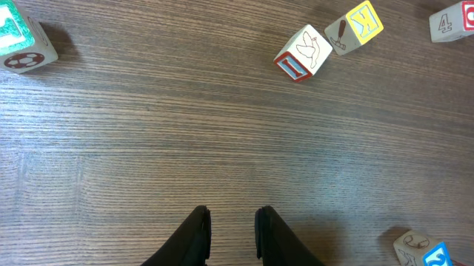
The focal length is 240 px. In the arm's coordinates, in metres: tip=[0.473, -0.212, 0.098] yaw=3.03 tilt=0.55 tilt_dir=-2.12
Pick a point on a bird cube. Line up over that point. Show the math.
Bird cube: pixel (307, 52)
Spot straight below the gripper: (203, 179)
Gap right in the image ~ 0.077 m
Gap up in the image ~ 0.102 m
Image right, in the arm's axes = (cos(yaw), sin(yaw)) = (cos(3.03), sin(3.03)) = (-0.994, 0.111)
Image up, in the arm's axes = (-sin(yaw), cos(yaw)) = (-0.111, -0.994)
Move = gap right * image right + gap up * image up = 0.077 * (-0.994, 0.111) + 0.102 * (-0.111, -0.994) = (-0.088, -0.093) m
New position = tip + move = (0.473, -0.212) + (-0.088, -0.093) = (0.385, -0.305) m
Distance to move = sqrt((-0.088)**2 + (-0.093)**2) = 0.128 m
Lined up before the move (within 0.02 m)? 0.128 >= 0.02, so no
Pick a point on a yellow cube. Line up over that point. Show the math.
Yellow cube: pixel (355, 26)
Spot straight below the gripper: (203, 179)
Gap right in the image ~ 0.121 m
Gap up in the image ~ 0.129 m
Image right, in the arm's axes = (cos(yaw), sin(yaw)) = (cos(3.03), sin(3.03)) = (-0.994, 0.111)
Image up, in the arm's axes = (-sin(yaw), cos(yaw)) = (-0.111, -0.994)
Move = gap right * image right + gap up * image up = 0.121 * (-0.994, 0.111) + 0.129 * (-0.111, -0.994) = (-0.135, -0.115) m
New position = tip + move = (0.473, -0.212) + (-0.135, -0.115) = (0.338, -0.327) m
Distance to move = sqrt((-0.135)**2 + (-0.115)**2) = 0.177 m
Lined up before the move (within 0.02 m)? 0.177 >= 0.02, so no
